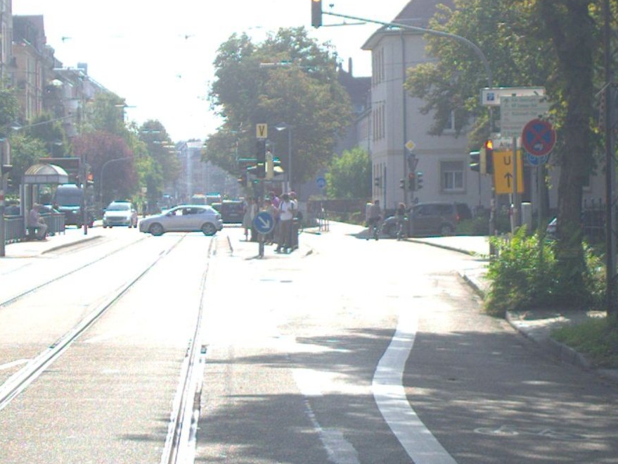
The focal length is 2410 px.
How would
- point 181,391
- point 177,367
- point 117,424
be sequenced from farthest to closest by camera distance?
point 177,367 → point 181,391 → point 117,424

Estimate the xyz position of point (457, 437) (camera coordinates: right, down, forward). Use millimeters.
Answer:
(974, 1338, 15881)

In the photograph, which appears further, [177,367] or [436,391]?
[177,367]

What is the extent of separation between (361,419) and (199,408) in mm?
1701

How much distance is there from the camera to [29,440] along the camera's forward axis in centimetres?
1551

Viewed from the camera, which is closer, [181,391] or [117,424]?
[117,424]

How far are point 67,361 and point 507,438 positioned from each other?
26.1ft

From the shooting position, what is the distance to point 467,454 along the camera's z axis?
1488cm

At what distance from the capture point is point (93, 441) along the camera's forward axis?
1533 cm

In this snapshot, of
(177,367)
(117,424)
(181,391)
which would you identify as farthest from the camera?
(177,367)

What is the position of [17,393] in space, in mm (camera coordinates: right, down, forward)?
(-2342, 1287, 19287)

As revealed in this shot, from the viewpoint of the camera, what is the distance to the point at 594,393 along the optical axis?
20.8m

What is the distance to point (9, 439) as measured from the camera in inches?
610

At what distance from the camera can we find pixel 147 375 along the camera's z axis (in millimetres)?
21192

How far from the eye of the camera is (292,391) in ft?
64.2

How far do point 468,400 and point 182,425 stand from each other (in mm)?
3509

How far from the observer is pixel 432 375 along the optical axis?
2184 cm

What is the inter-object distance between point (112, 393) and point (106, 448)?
173 inches

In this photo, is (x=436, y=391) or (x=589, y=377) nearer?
(x=436, y=391)

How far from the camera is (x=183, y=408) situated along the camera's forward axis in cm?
1810

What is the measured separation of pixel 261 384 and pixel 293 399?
160 cm

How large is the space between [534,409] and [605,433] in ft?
6.27

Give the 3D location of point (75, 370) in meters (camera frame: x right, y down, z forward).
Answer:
(-2.12, 1.25, 21.80)
